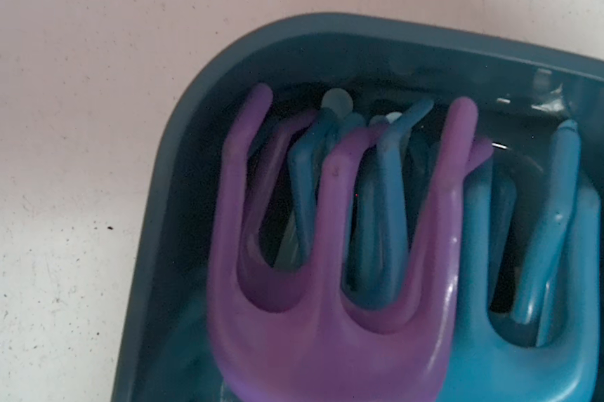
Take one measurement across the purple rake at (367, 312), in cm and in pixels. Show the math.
Actual size ≈ 7.0 cm
Opposite edges: (207, 293), (454, 323)
Apparent size = √((454 - 207)² + (323 - 293)²) = 249 px
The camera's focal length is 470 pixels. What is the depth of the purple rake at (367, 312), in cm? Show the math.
Distance = focal length · actual size / apparent size = 470 · 7.0 / 249 = 13.2 cm
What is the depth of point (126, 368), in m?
0.128
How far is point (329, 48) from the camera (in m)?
0.142
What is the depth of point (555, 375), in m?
0.136
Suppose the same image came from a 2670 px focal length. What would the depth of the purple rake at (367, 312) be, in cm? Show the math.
Distance = focal length · actual size / apparent size = 2670 · 7.0 / 249 = 75.1 cm
